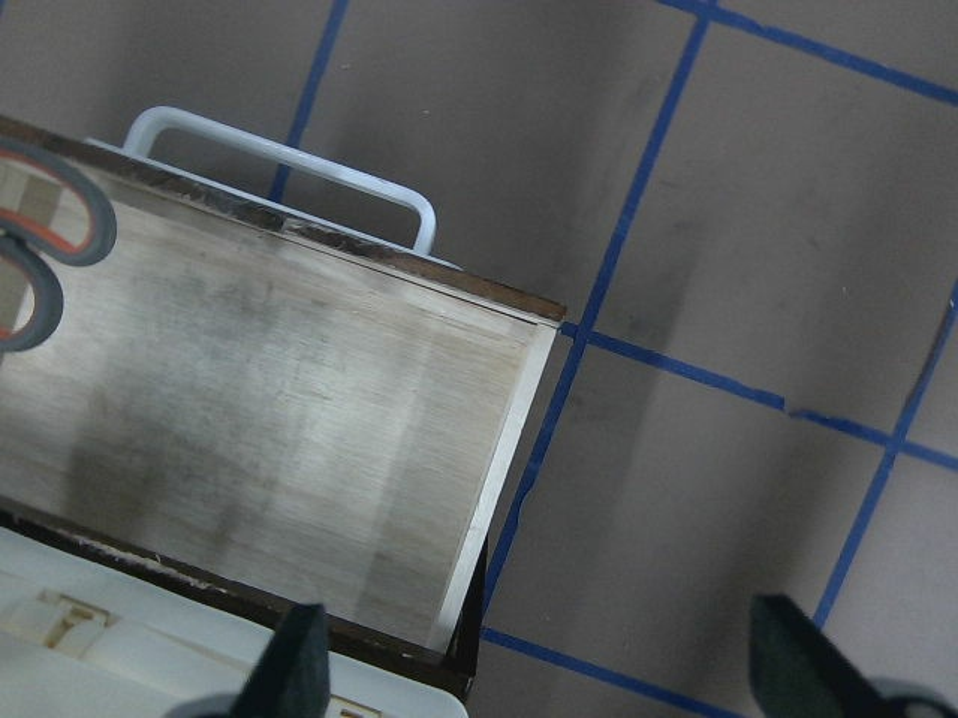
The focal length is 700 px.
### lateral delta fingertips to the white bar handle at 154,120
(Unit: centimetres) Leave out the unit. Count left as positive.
+18.3

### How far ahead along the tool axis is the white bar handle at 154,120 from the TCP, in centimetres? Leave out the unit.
21.3

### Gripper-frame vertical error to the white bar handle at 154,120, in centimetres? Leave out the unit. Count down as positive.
-16.1

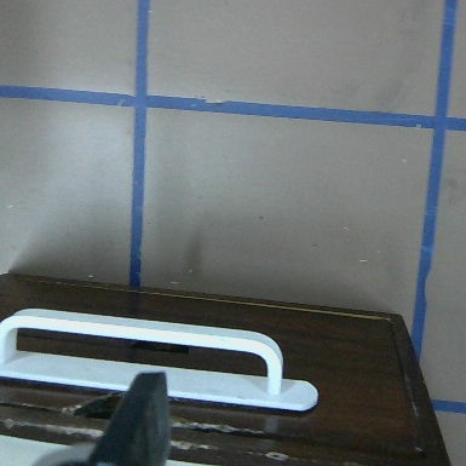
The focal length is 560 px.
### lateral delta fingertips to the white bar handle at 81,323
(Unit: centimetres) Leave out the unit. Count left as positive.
+13.3

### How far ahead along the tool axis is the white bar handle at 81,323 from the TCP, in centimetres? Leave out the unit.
15.3

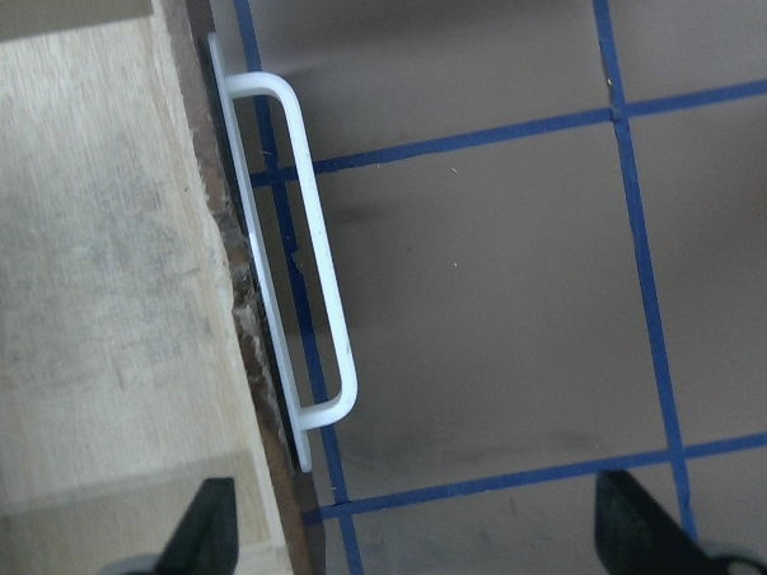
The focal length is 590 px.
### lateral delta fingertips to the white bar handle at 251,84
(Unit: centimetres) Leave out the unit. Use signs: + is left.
+6.6

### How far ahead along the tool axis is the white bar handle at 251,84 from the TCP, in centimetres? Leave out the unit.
12.0

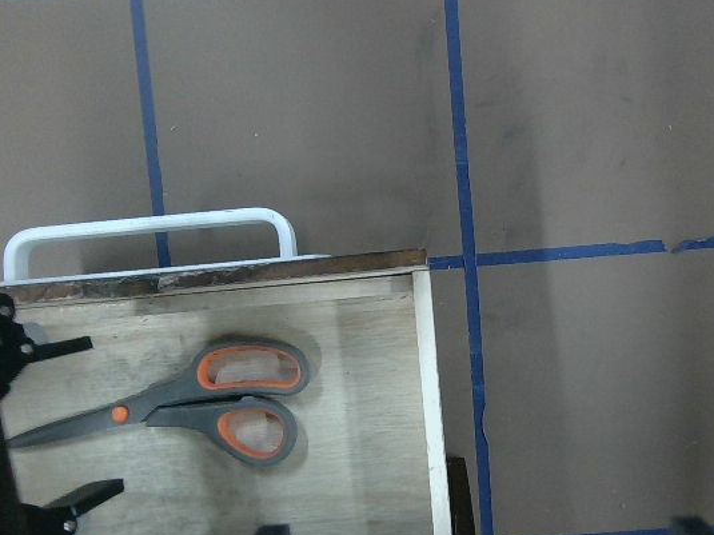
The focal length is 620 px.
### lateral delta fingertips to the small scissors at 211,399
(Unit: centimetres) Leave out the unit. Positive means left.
+14.8

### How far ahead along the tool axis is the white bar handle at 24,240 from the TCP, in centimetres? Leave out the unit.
19.9

